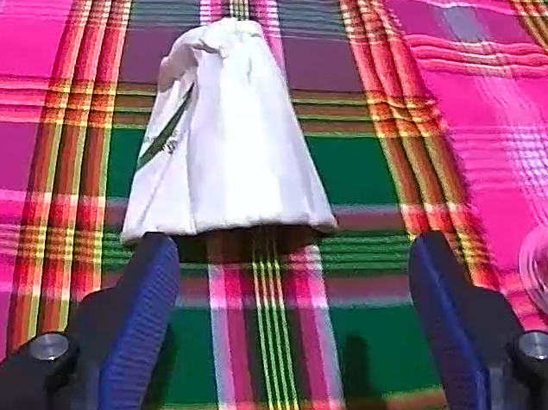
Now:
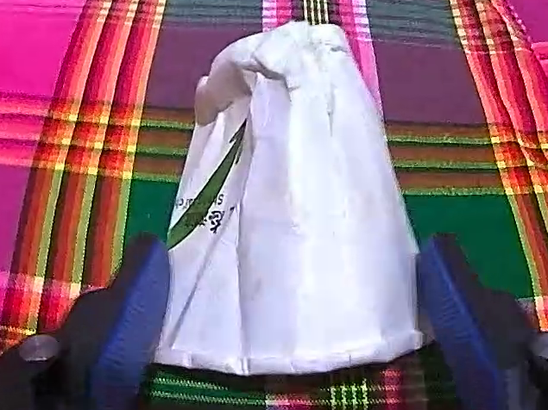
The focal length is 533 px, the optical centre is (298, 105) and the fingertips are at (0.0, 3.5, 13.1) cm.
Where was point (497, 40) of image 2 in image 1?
[376, 34]
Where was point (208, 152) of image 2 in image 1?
[167, 107]
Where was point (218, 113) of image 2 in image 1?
[174, 81]
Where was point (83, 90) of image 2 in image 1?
[73, 71]
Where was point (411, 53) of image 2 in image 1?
[310, 44]
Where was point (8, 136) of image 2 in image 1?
[20, 103]
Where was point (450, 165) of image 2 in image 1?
[337, 118]
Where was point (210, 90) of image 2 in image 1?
[169, 66]
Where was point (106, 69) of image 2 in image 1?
[89, 57]
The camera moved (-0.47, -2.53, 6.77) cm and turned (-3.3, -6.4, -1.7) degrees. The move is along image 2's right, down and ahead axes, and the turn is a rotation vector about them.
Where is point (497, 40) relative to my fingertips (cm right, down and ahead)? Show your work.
Match in image 1: (376, 34)
Lens distortion: too large to triangulate
Depth ≈ 19.4 cm
Right of the camera ≈ 7.7 cm
Down from the camera ≈ -2.5 cm
Offset = (right, down, depth) - fingertips = (7.7, -2.5, 19.4) - (0.0, 3.5, 13.1) = (7.7, -6.0, 6.3) cm
Is that point where the fingertips would close? no
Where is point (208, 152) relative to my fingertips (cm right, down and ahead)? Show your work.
Match in image 1: (167, 107)
Lens distortion: small
Corrected for the turn = (167, 107) rotated by (3.3, 6.4, 1.7) degrees = (229, 74)
Parallax in y = 74 - 152 = -78 px
Pixels from centre = 74 - 105 = -31 px
Depth = (focal length * move down - pixels from centre * move ahead) / parallax = (533 * (-2.53) - (-31) * 6.77) / (-78) = (-1348.49 - (-209.87)) / (-78) = -1138.62 / (-78) = 14.6 cm
Right of the camera = (x - centre x) * depth / focal length = (208 - 298) * 14.6 / 533 = -2.5 cm
Down from the camera = (y - centre y) * depth / focal length = (152 - 105) * 14.6 / 533 = 1.3 cm
Offset = (right, down, depth) - fingertips = (-2.5, 1.3, 14.6) - (0.0, 3.5, 13.1) = (-2.5, -2.2, 1.5) cm
Is that point where the fingertips would close? no
